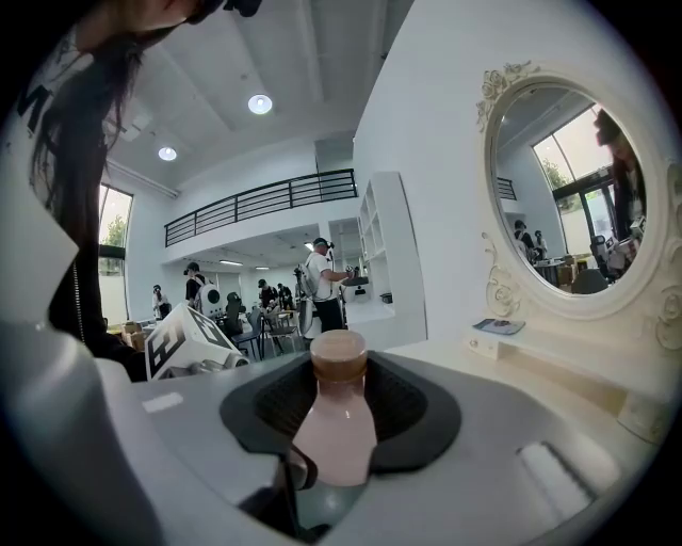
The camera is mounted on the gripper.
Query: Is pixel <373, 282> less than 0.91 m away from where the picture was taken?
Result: no
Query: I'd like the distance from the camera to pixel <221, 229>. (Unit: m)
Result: 3.8 m
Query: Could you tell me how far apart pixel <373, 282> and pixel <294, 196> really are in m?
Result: 3.2 m
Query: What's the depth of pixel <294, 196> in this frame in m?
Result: 3.8 m
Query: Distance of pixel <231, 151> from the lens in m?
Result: 3.6 m
